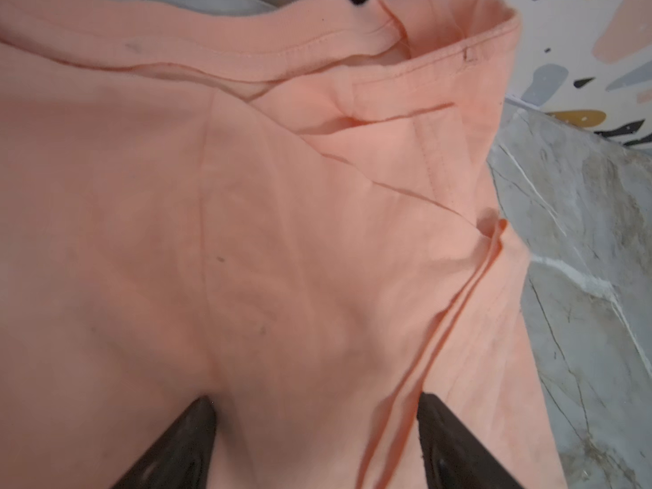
What's the horizontal offset of the peach fabric located at x=197, y=206 from the tool tip in this view? No need to be exact. Say it as you would aloud.
left by four centimetres
To aim straight at the peach fabric located at x=197, y=206, how far up or down in the gripper frame should the gripper travel? No need to be exact. Say it as you would aloud.
up by five centimetres
how far do the fingers have to go forward to get to the peach fabric located at x=197, y=206
No need to be exact. Say it as you would aloud.
four centimetres
